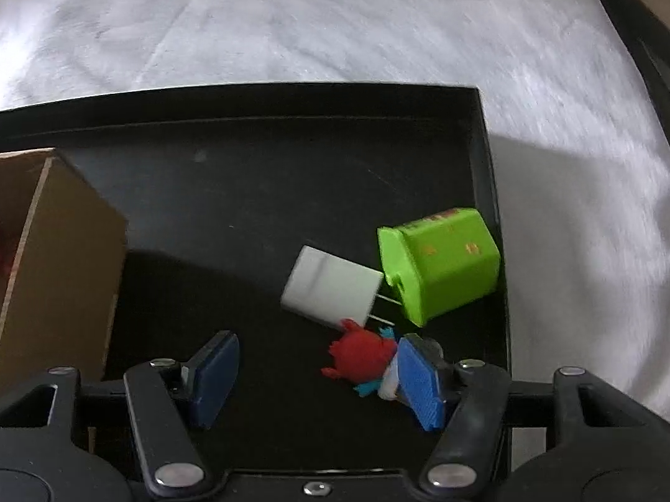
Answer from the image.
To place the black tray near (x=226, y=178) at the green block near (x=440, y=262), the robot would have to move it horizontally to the right in the image.
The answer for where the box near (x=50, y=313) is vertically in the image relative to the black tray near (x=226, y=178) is down.
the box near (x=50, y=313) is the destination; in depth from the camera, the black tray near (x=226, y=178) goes closer
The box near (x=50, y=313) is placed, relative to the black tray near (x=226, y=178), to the left in this shot.
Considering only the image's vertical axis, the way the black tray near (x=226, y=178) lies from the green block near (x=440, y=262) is up.
